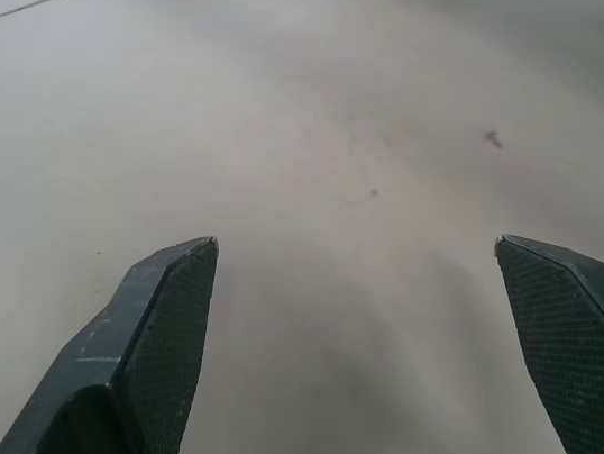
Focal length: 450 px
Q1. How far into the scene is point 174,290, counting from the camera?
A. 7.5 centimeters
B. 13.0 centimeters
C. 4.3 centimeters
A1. A

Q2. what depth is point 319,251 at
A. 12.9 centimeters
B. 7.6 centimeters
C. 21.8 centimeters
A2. A

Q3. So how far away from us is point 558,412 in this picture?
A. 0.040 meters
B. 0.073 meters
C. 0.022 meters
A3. B

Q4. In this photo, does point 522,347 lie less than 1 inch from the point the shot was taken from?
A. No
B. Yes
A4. A

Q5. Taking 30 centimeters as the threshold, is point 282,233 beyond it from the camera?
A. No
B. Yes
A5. A

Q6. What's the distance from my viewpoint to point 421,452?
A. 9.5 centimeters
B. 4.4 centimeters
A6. A

